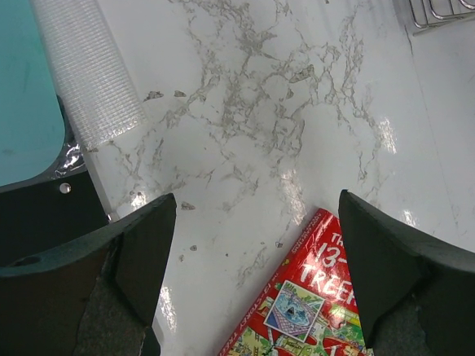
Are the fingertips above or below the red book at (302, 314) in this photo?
In the photo, the fingertips are above the red book at (302, 314).

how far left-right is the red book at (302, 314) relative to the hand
Best guess: 3.6 centimeters to the right.

